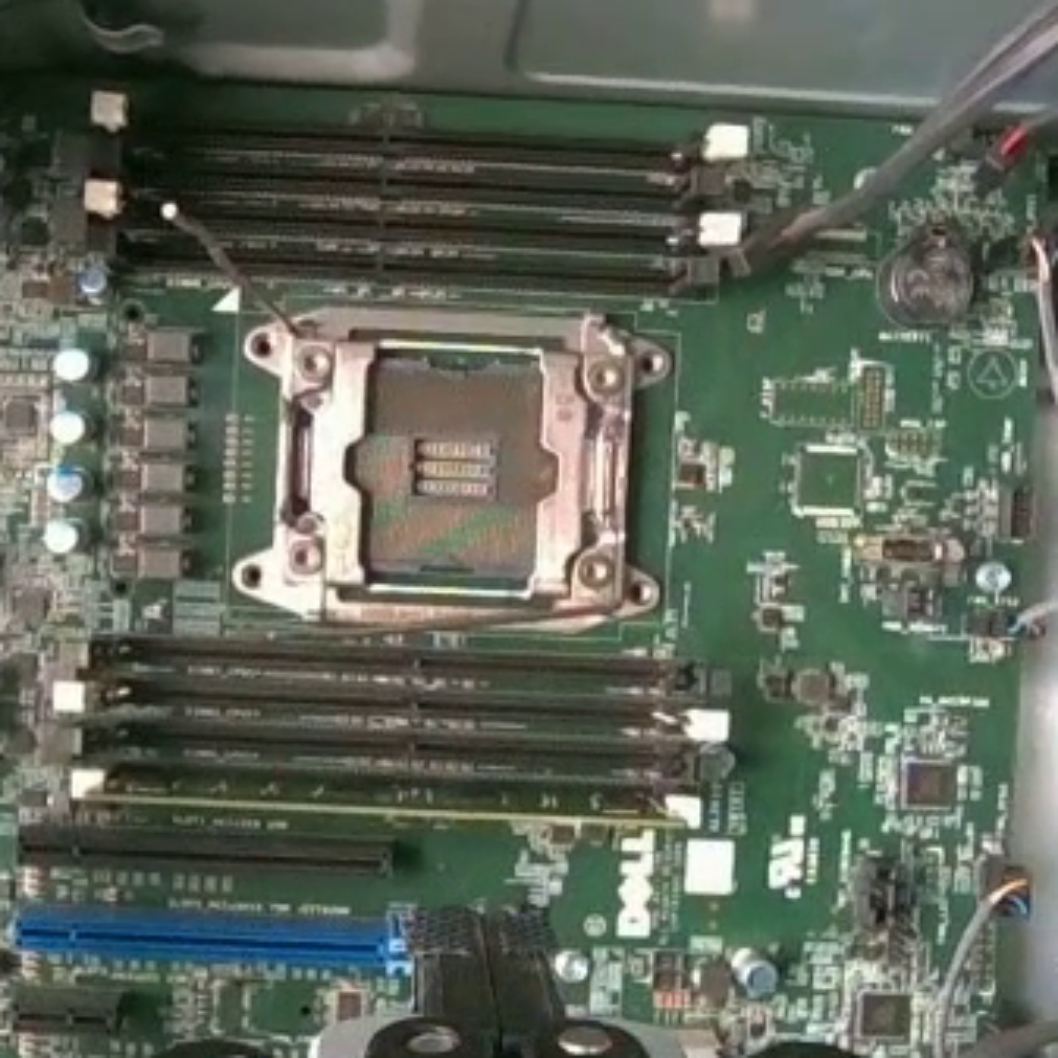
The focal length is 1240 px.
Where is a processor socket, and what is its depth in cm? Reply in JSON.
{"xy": [456, 444], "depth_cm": 30.1}
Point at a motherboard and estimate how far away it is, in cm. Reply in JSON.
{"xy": [384, 535], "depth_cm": 30.1}
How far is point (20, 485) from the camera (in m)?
0.303
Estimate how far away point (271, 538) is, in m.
0.304
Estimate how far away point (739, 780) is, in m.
0.307
